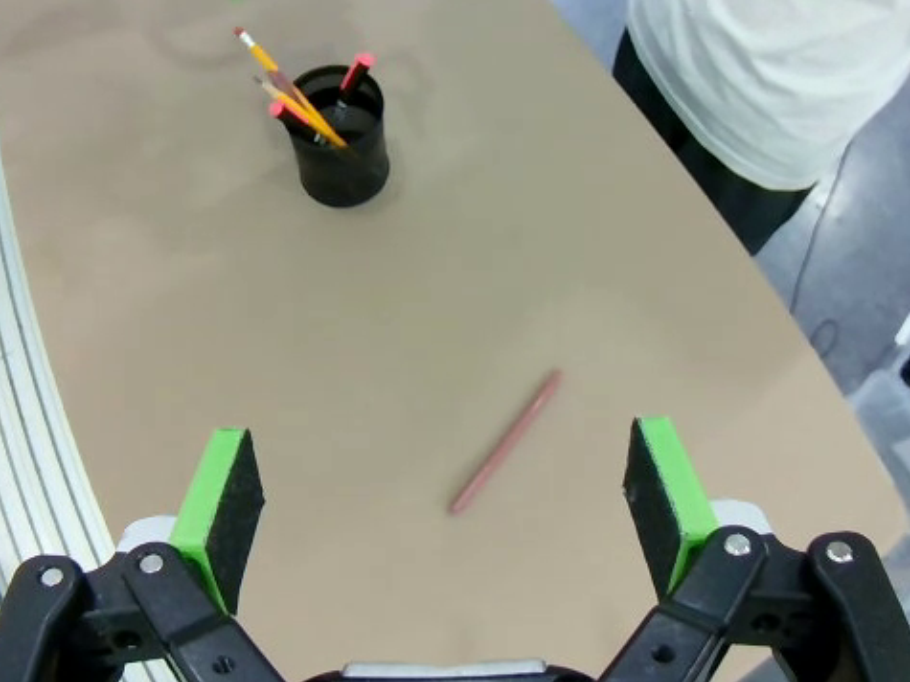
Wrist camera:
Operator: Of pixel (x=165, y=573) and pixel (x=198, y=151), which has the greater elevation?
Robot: pixel (x=165, y=573)
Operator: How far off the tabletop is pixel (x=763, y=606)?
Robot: roughly 44.4 centimetres
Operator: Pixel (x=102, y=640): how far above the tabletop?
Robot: roughly 43.6 centimetres
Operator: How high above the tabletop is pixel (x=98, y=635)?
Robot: roughly 43.7 centimetres
